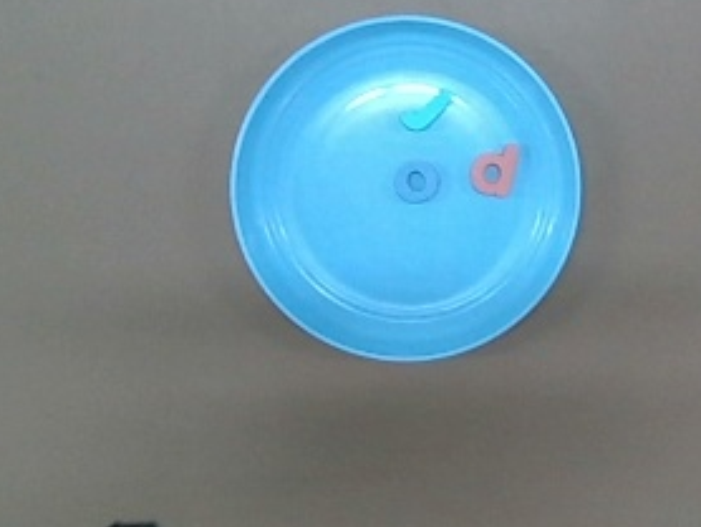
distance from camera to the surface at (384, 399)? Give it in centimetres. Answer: 60.3 cm, roughly.
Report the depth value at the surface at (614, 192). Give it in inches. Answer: Roughly 22.4 in.
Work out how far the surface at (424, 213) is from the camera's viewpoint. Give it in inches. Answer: I'd estimate 22.5 in.
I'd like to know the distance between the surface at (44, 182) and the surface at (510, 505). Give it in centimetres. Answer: ~33.7 cm
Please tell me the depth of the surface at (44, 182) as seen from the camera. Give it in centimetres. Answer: 59.8 cm, roughly.
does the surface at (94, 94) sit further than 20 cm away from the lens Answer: yes
